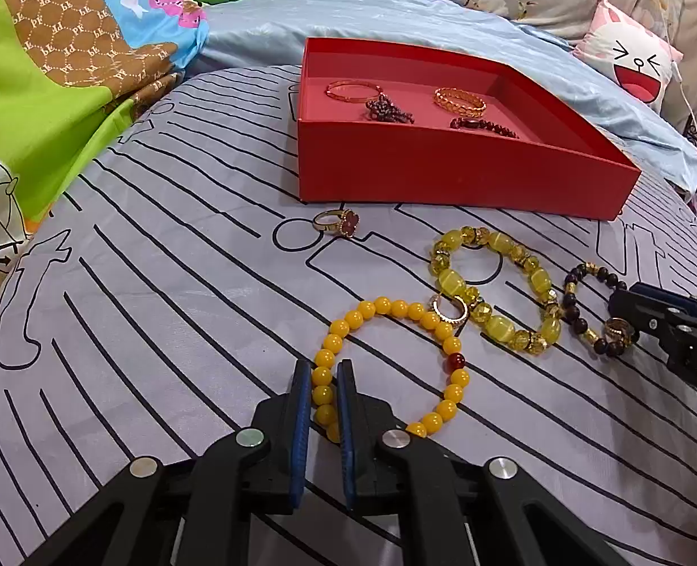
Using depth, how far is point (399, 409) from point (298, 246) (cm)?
9.1 cm.
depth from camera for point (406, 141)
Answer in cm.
16.1 cm.
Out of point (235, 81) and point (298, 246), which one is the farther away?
Point (235, 81).
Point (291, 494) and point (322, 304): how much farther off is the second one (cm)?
8.6 cm.
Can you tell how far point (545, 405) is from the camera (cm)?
12.4 cm.
